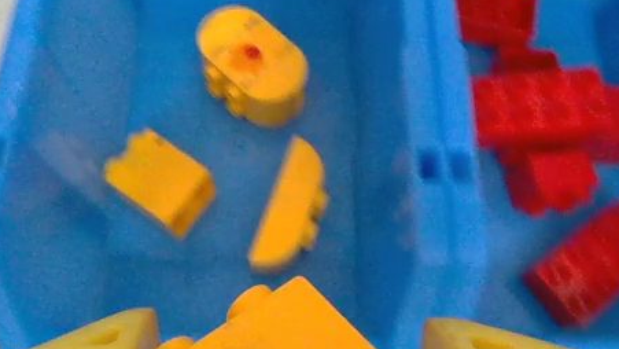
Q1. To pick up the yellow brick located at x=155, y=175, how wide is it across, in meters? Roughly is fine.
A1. Something like 0.03 meters.

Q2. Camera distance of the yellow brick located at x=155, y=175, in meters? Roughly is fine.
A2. 0.25 meters or so.

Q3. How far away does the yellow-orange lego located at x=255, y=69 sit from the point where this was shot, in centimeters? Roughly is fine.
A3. That's 27 centimeters.

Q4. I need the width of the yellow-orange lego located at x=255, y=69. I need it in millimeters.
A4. Maybe 46 millimeters.

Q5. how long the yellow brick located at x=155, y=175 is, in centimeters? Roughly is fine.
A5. Roughly 5 centimeters at its longest.

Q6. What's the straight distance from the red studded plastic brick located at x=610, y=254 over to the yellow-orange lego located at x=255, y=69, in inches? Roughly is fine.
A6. It comes to 8 inches.

